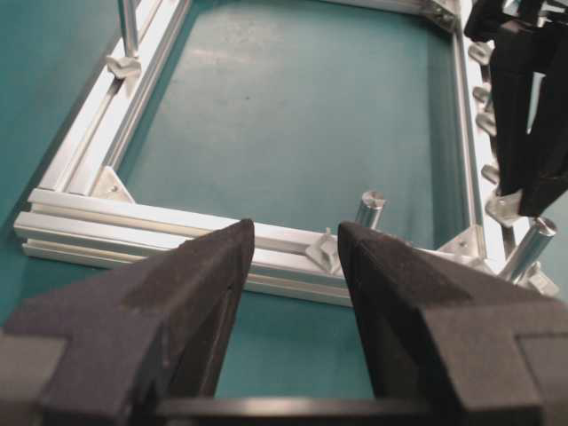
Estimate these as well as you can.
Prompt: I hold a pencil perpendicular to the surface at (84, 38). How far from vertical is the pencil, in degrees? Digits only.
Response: 0

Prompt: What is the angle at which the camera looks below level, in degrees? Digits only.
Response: 51

